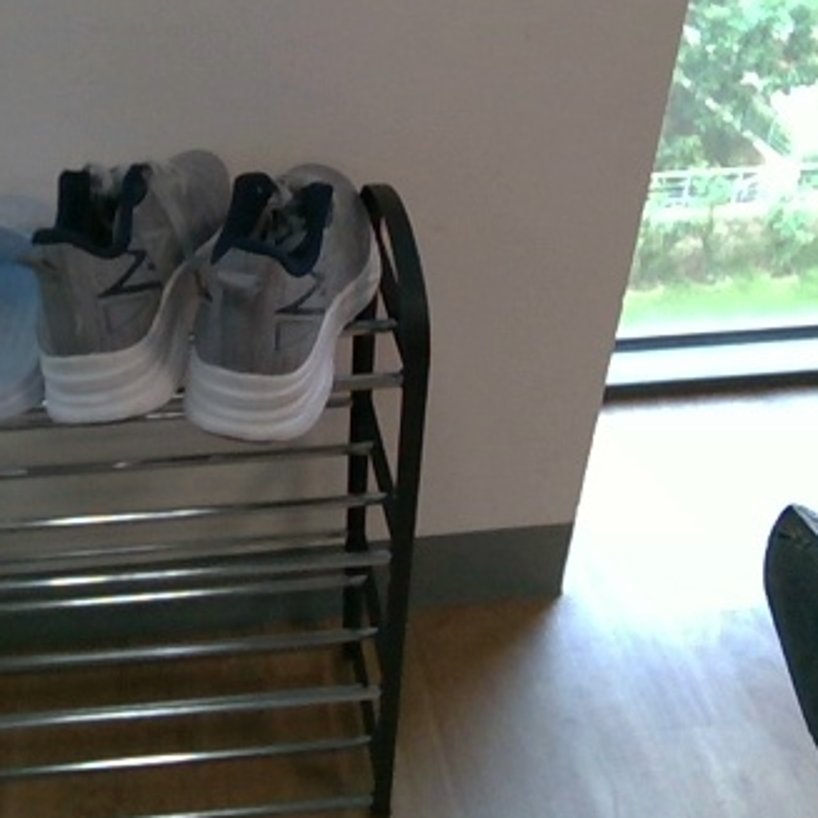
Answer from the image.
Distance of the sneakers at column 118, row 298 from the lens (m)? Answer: 0.512
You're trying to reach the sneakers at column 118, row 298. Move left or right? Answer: left
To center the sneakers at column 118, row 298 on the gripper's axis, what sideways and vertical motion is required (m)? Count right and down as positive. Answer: -0.089, 0.183
